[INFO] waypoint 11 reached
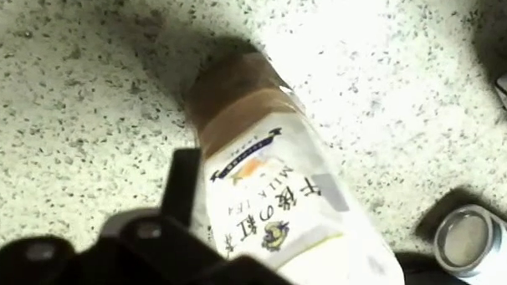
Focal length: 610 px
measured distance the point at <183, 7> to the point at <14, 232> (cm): 18
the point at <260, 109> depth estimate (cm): 29
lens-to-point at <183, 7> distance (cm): 33
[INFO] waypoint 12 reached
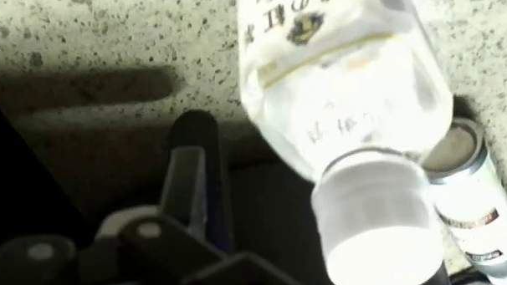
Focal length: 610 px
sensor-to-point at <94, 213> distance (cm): 48
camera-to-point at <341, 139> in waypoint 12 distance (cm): 19
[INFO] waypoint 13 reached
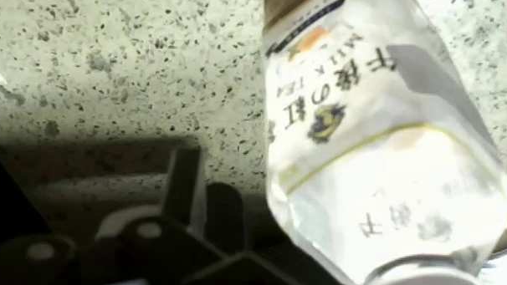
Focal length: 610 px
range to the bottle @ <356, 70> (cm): 19
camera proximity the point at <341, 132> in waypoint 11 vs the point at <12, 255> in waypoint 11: point at <12, 255> in waypoint 11
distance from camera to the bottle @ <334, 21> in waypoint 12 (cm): 19
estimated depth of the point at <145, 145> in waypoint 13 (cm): 37
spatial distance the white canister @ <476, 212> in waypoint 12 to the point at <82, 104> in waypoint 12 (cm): 28
